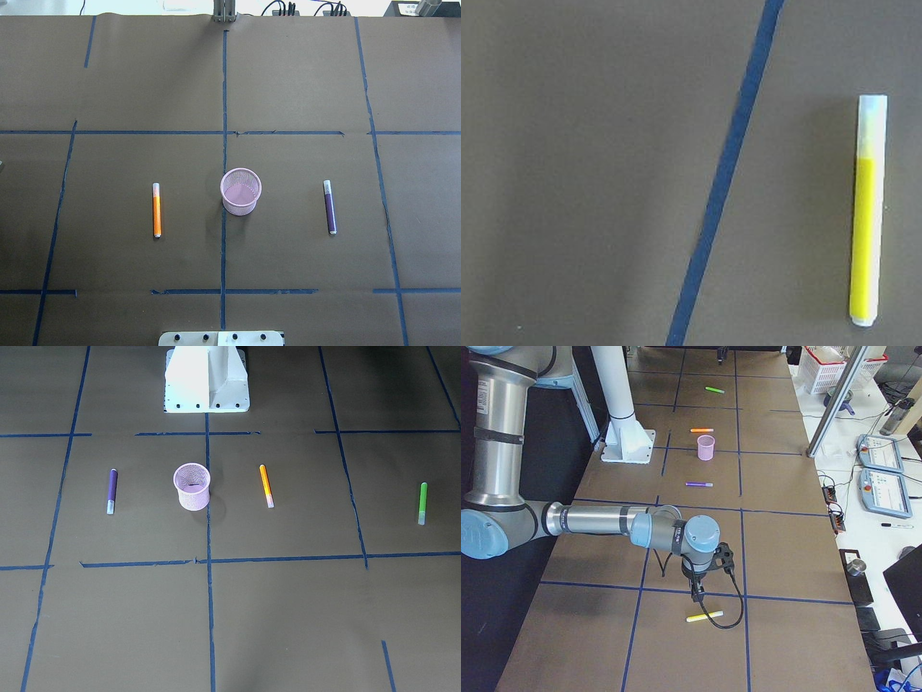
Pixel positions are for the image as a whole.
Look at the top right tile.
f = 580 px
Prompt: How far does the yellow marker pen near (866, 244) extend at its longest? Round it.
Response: 13 cm

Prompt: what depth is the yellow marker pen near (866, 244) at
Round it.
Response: 33 cm

